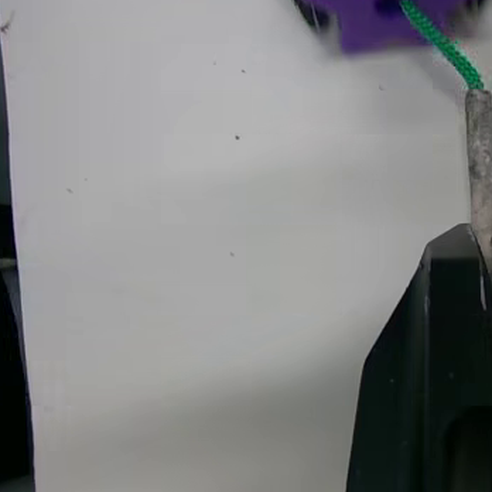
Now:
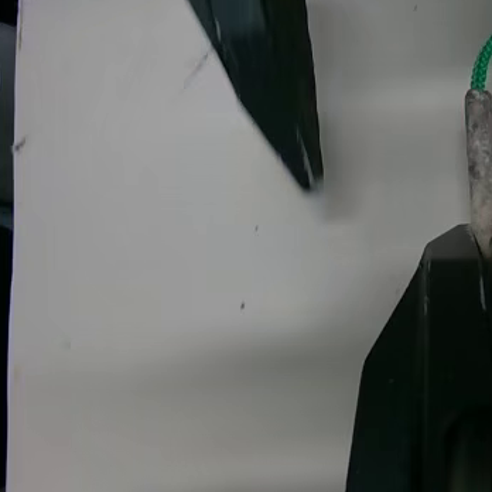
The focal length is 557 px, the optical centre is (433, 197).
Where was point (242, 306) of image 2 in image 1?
[236, 139]
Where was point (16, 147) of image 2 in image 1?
[1, 32]
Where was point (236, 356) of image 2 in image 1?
[235, 182]
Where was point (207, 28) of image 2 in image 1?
moved
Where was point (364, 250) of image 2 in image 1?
[347, 76]
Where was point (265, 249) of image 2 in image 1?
[252, 87]
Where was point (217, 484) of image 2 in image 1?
[228, 296]
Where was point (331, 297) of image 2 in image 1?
[321, 119]
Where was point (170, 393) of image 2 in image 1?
[174, 223]
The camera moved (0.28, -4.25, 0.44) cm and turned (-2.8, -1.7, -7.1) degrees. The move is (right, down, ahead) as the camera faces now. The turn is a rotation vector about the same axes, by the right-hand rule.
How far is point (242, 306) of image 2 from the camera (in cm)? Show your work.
Match in image 1: (236, 139)
Lens distortion: small
With the camera's turn undone = (236, 139) rotated by (2.8, 1.7, 7.1) degrees = (263, 89)
Parallax in y = 89 - 306 = -217 px
Pixels from centre = 89 - 197 = -108 px
Depth = (focal length × move down - pixels from centre × move ahead) / parallax = (557 × (-4.25) - (-108) × 0.44) / (-217) = (-2367.25 - (-47.52)) / (-217) = -2319.73 / (-217) = 10.7 cm
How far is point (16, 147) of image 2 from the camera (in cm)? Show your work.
Match in image 1: (1, 32)
Lens distortion: too large to triangulate
Estimated depth ≈ 11.6 cm
